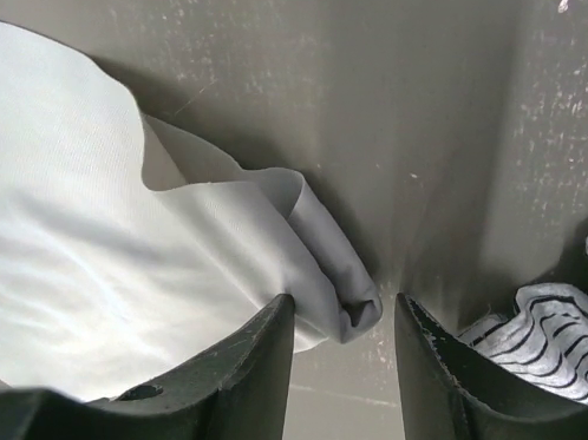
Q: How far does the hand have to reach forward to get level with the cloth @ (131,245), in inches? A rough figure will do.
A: The cloth @ (131,245) is 1in ahead.
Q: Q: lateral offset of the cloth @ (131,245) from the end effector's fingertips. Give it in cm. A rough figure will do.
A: Roughly 8cm left for the cloth @ (131,245).
